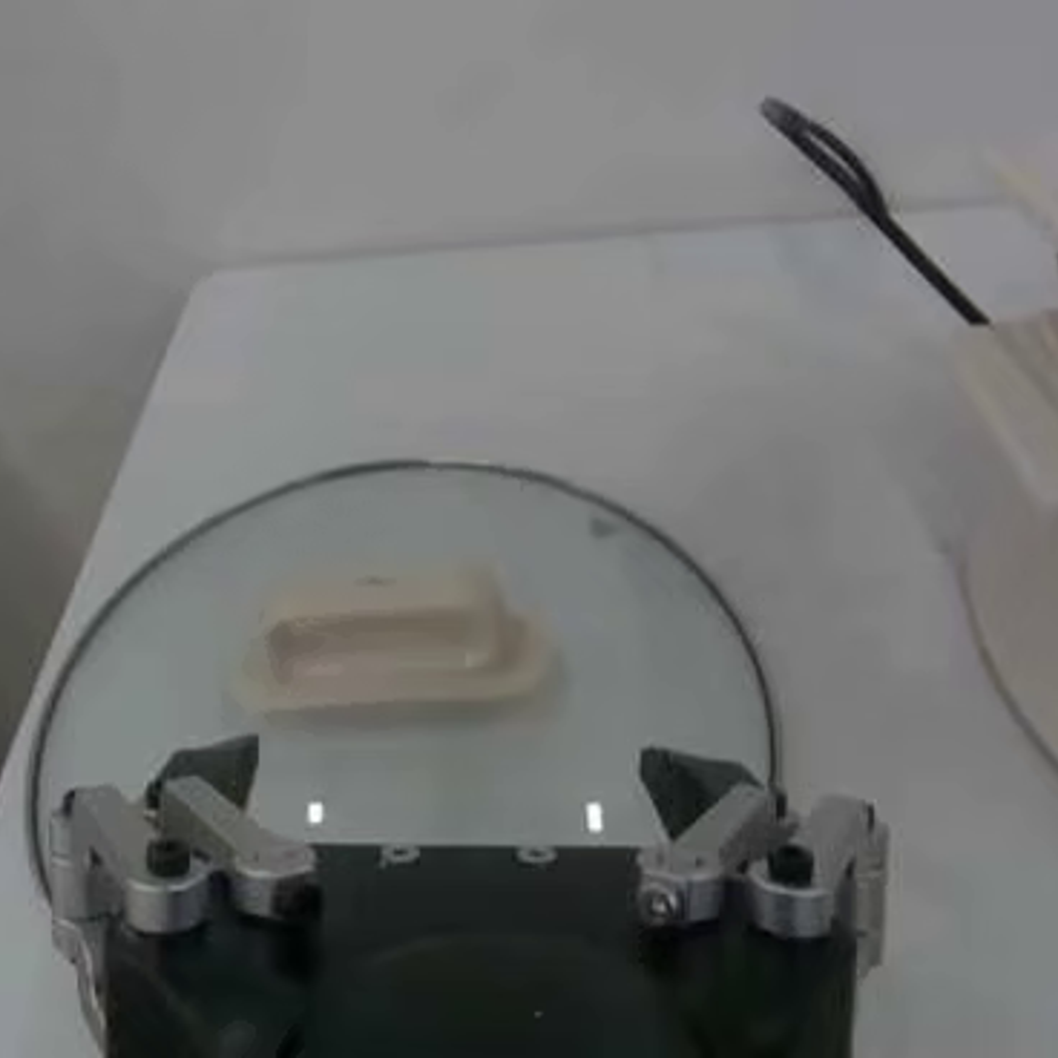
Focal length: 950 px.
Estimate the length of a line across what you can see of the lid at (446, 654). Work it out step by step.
Real size ≈ 27.0 cm
Opposite edges: (76, 654), (751, 654)
Apparent size = 751 − 76 = 675 px
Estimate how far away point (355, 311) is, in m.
0.56
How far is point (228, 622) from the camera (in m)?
0.40
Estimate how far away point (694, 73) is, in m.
0.54
